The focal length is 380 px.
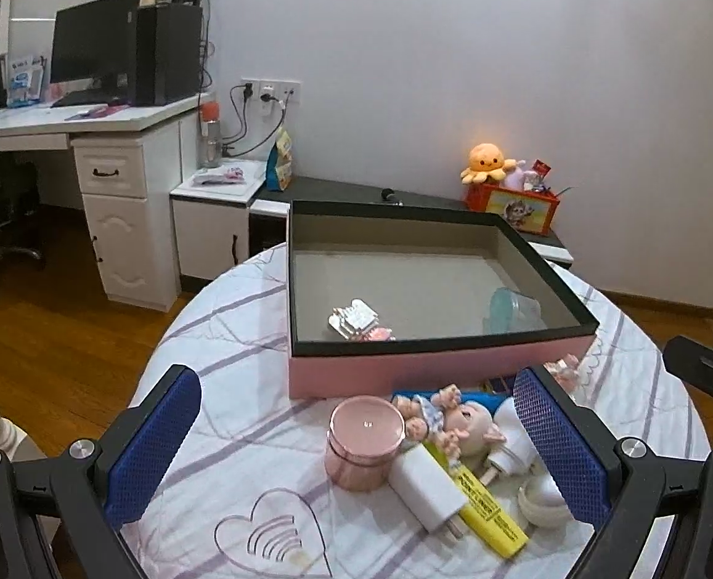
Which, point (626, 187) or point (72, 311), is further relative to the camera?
point (626, 187)

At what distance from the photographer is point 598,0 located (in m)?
0.953

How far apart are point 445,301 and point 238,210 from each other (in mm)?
979

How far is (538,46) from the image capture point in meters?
1.124

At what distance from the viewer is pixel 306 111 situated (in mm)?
1358

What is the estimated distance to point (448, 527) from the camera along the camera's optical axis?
20.4 cm

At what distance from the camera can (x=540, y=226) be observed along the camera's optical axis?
4.370 feet

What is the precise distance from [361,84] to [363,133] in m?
0.201

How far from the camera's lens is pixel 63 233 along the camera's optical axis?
1.601m

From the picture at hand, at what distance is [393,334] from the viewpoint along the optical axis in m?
0.349

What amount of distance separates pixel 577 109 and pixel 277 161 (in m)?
1.234

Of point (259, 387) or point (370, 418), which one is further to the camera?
point (259, 387)

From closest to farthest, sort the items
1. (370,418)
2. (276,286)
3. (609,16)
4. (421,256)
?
(370,418)
(276,286)
(421,256)
(609,16)

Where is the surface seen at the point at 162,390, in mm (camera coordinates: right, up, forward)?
(-52, -28, 90)

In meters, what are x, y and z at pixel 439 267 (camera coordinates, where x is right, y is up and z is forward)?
(0.100, 0.026, 0.455)

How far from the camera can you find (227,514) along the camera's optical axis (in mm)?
193

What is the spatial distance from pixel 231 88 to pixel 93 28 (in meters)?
0.703

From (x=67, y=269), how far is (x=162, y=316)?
640 millimetres

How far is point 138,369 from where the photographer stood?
108.6 cm

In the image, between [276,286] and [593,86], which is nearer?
[276,286]

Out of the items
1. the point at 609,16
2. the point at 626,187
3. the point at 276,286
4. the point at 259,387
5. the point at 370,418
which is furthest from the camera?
the point at 626,187

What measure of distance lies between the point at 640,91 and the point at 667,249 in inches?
35.24

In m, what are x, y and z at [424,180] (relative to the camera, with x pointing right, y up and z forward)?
(0.278, 0.441, 1.491)
